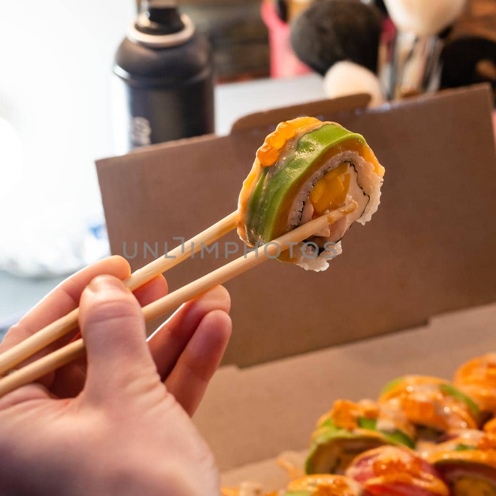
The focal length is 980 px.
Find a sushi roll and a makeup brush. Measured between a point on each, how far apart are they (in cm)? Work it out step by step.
Sushi roll: at (308, 188), depth ≈ 34.2 cm
Makeup brush: at (472, 62), depth ≈ 53.0 cm
Gap in the image plane ≈ 13.1 cm
Depth gap = 53.0 − 34.2 = 18.8 cm
Straight-line distance = √(gap in the image plane² + depth gap²) = √(13.1² + 18.8²) = 22.9 cm
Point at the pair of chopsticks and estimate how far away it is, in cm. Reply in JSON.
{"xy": [75, 349], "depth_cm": 32.5}
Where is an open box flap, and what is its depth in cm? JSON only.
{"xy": [379, 255], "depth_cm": 49.6}
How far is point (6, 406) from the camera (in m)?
0.317
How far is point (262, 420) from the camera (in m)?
0.475
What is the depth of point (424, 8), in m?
0.507
